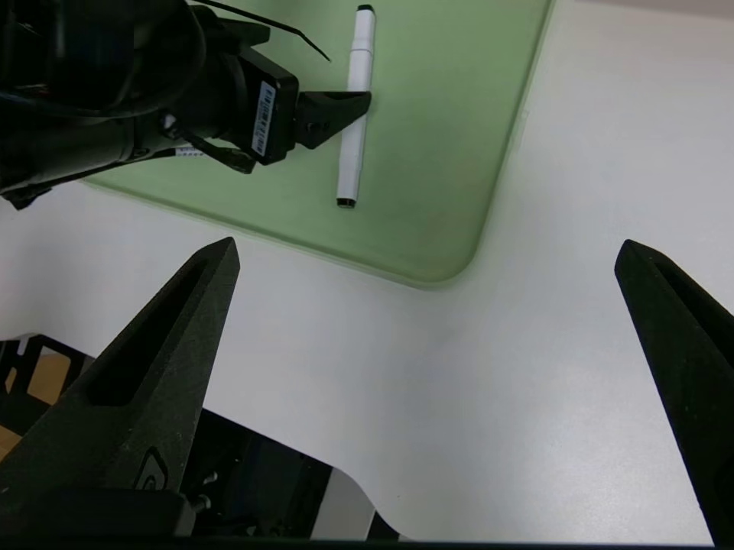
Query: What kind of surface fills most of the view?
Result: A smooth white tabletop
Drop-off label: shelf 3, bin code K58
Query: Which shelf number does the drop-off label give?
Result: Shelf 3
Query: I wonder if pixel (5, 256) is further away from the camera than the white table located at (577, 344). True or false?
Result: true
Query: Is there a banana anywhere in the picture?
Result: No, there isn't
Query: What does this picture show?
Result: A black robot gripper reaches over a white marker with black ends on a green tray, which sits on a white table, with another gripper's dark fingers at the edges of the view.
